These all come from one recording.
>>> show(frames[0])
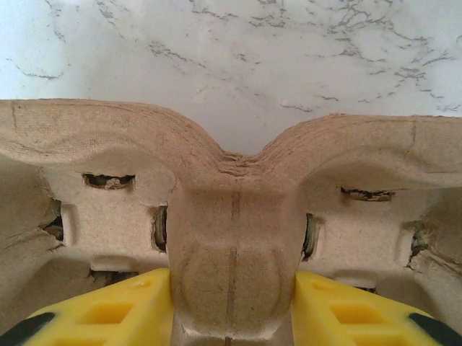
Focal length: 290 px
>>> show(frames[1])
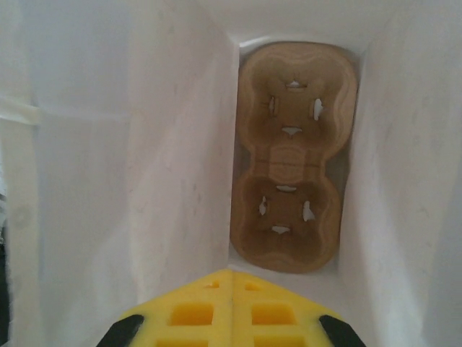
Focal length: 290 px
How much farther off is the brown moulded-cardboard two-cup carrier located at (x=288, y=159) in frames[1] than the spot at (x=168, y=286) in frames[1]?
About 0.109 metres.
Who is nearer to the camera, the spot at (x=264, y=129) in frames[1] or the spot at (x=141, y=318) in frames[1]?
The spot at (x=141, y=318) in frames[1].
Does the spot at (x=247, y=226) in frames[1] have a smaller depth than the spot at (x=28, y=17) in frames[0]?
No.
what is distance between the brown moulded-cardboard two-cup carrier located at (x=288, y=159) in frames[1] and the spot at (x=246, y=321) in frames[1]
About 0.216 metres.
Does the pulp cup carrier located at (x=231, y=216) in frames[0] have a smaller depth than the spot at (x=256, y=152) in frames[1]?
Yes.
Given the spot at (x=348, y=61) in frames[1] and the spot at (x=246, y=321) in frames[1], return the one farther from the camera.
The spot at (x=348, y=61) in frames[1].
